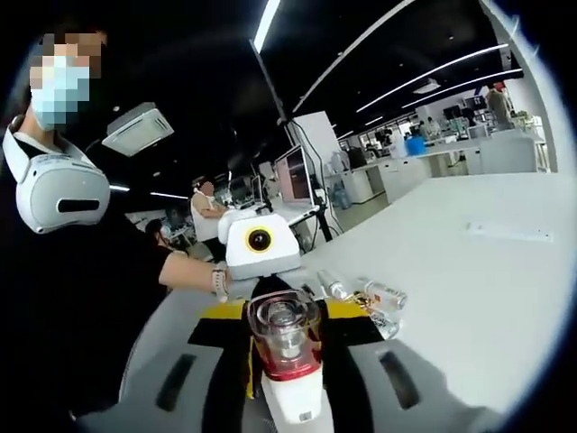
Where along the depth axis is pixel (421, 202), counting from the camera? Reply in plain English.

The photo places pixel (421, 202) at a depth of 0.64 m.

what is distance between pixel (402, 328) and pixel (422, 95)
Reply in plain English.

Pixel (422, 95) lies at a distance from pixel (402, 328) of about 6.28 m.

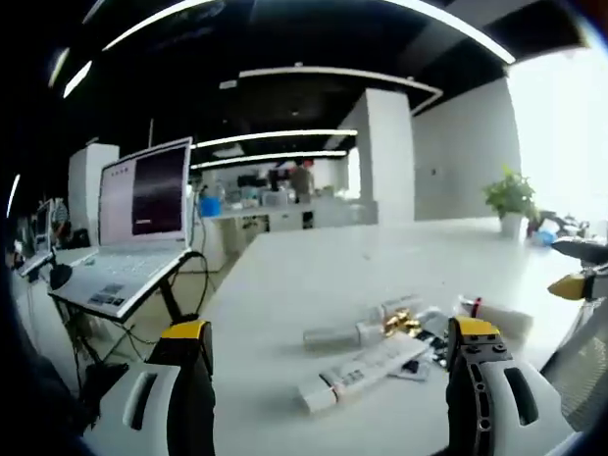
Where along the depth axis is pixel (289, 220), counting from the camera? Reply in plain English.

The photo places pixel (289, 220) at a depth of 2.44 m.

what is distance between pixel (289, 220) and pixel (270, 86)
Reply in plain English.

Pixel (270, 86) lies at a distance from pixel (289, 220) of about 2.04 m.

